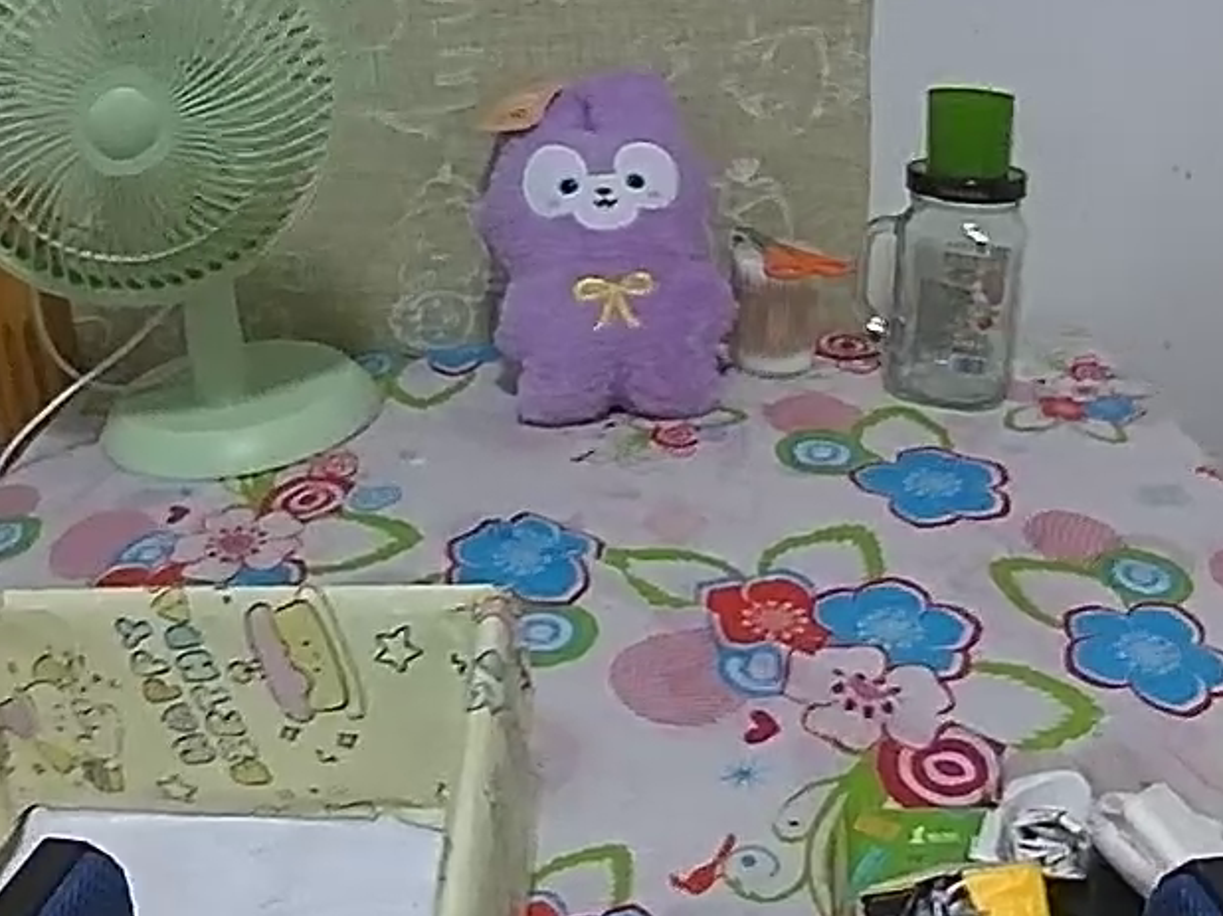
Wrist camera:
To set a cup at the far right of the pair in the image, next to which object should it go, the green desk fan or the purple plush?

the purple plush

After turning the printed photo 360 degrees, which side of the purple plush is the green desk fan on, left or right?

left

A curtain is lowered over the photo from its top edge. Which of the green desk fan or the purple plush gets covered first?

the green desk fan

